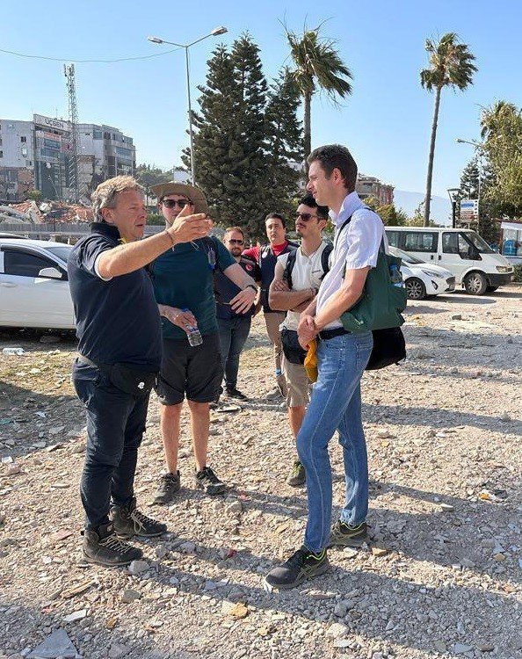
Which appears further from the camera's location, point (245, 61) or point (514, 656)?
point (245, 61)

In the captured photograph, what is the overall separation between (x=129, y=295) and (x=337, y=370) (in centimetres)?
109

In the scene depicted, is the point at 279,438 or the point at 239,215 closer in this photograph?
the point at 279,438

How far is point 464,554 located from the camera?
3.14m

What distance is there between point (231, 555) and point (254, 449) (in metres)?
1.58

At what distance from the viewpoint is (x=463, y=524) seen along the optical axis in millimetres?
3449

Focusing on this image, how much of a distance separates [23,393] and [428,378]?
4729mm

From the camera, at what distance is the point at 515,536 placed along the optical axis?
3.31 metres

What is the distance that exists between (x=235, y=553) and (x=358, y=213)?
1.93 meters

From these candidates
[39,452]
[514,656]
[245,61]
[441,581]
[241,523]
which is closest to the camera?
[514,656]

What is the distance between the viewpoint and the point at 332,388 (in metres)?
2.75

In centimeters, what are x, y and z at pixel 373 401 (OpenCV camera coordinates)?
(115, 74, 603)

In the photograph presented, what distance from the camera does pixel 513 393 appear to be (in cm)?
627

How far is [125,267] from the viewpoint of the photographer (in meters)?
2.48

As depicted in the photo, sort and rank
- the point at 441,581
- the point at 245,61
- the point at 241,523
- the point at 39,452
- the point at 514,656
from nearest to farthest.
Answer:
1. the point at 514,656
2. the point at 441,581
3. the point at 241,523
4. the point at 39,452
5. the point at 245,61

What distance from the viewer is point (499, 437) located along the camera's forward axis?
4867 mm

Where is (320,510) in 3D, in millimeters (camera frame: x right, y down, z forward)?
(289, 881, 2854)

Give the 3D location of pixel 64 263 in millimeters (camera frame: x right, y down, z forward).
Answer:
(-3196, -1080, 9523)

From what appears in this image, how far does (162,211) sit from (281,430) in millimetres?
2397

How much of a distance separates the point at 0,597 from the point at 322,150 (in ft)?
8.67

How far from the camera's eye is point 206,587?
9.55ft

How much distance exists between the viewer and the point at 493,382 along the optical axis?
6773mm

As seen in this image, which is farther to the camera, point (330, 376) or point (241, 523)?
point (241, 523)
